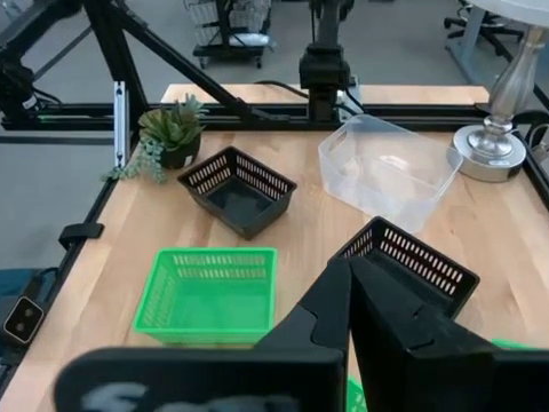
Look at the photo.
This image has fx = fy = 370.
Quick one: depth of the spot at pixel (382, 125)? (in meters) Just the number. 0.660
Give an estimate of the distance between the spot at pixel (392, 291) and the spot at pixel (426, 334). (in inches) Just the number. 0.7
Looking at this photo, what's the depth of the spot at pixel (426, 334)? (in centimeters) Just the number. 5.9
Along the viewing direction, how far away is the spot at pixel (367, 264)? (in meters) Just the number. 0.096
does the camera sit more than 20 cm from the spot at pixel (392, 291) No
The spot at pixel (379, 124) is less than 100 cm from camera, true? Yes
